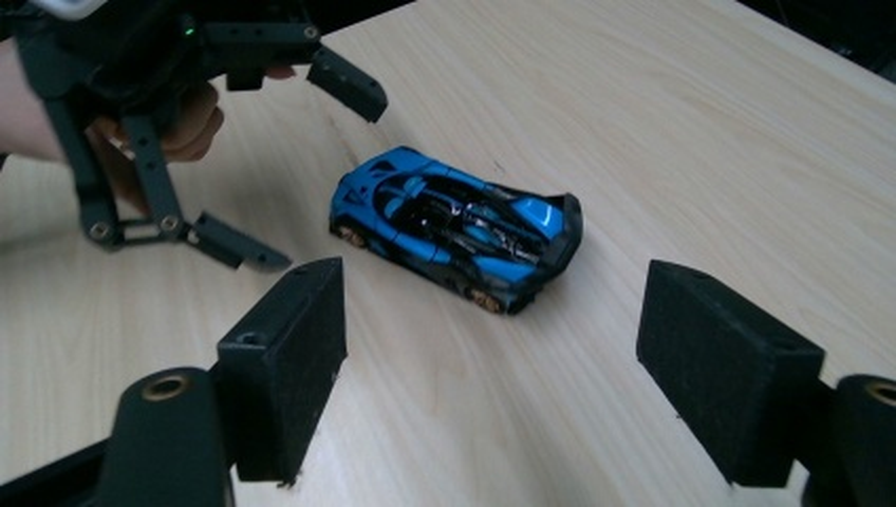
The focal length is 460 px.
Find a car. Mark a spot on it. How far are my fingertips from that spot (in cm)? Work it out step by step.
Where the fingertips would meet: at (483, 280), depth ≈ 11.2 cm
Car: at (487, 237), depth ≈ 23.9 cm
Ahead = object depth - fingertip depth = 23.9 - 11.2 = 12.7 cm
Right of the fingertips ≈ 1.2 cm
Down from the fingertips ≈ -1.5 cm
Total distance = sqrt(ahead^2 + right^2 + down^2) = sqrt(12.7^2 + 1.2^2 + (-1.5)^2) = 12.8 cm
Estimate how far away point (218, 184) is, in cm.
32.4
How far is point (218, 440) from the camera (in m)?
0.05
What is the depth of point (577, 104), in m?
0.33
